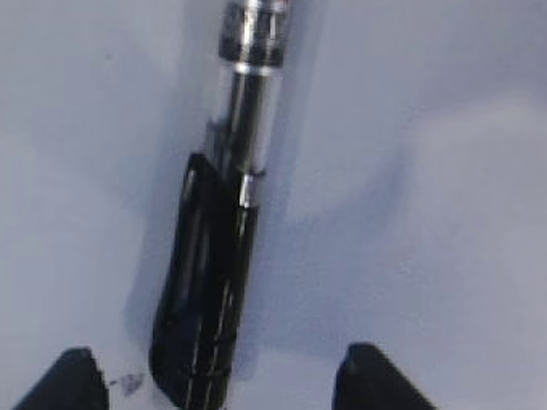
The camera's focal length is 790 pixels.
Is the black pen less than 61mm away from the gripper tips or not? Yes
